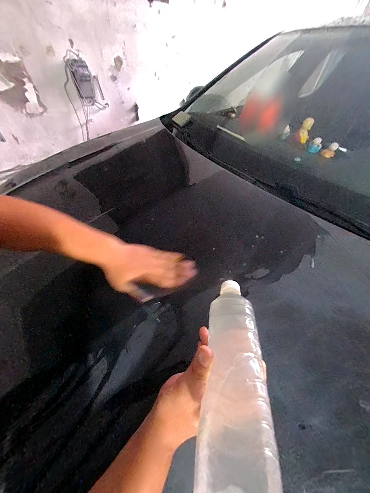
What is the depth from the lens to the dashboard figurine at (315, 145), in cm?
62.7
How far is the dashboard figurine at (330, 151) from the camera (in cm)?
59.6
